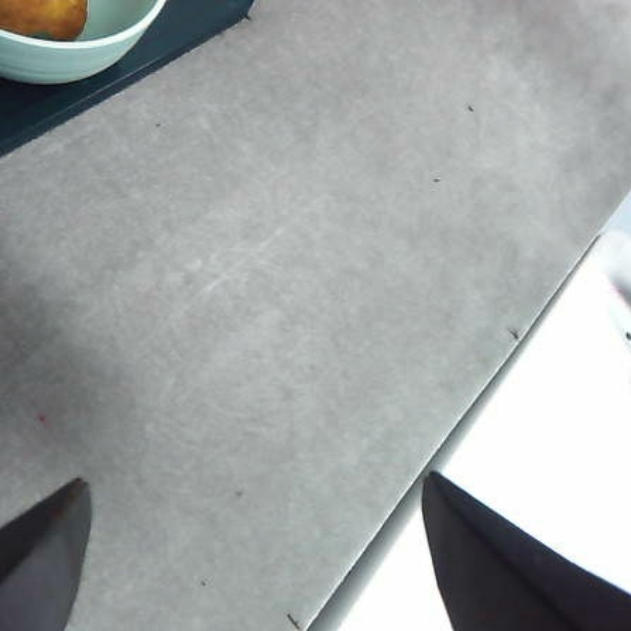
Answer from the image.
Input: Which sideways direction is toward the bowl located at (9, 55) for the gripper, left or right?
Output: Left.
Input: do the fingertips undershoot the bowl located at (9, 55) when the gripper goes 20 inches forward?
Output: Nope.
